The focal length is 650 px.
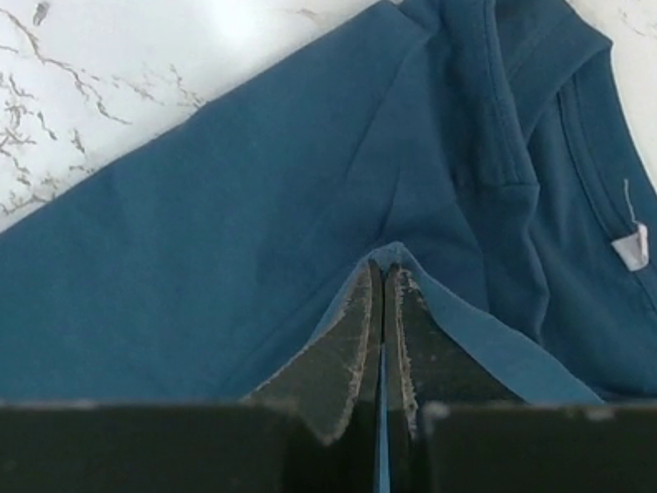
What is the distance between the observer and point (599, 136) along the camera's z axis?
258 millimetres

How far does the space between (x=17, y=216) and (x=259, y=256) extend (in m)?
0.095

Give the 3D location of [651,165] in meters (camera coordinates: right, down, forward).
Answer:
(0.140, -0.035, 0.268)

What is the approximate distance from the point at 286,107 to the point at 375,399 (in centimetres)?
18.5

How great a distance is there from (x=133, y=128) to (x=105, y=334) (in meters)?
0.081

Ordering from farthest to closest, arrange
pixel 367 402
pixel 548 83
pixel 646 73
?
pixel 646 73, pixel 548 83, pixel 367 402

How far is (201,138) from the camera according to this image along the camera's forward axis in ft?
0.836

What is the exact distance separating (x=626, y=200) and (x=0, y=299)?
0.820 ft

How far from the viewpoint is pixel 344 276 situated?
0.260m

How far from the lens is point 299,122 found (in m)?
0.251

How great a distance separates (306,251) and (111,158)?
8.5 cm

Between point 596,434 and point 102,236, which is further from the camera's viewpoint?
point 102,236

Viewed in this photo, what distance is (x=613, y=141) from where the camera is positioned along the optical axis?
0.258 metres

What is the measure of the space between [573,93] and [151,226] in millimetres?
177

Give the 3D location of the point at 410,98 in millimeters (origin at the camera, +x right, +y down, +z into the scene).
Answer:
(31, -55, 237)

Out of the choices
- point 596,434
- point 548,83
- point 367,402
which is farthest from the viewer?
point 548,83

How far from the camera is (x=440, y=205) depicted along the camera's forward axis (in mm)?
245

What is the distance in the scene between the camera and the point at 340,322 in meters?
0.111

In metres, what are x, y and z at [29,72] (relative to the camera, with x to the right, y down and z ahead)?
(-0.117, -0.069, 0.261)

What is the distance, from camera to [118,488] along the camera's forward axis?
34 millimetres

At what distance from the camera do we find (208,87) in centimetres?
26.3

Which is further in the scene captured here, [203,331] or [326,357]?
[203,331]

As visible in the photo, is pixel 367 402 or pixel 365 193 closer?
pixel 367 402
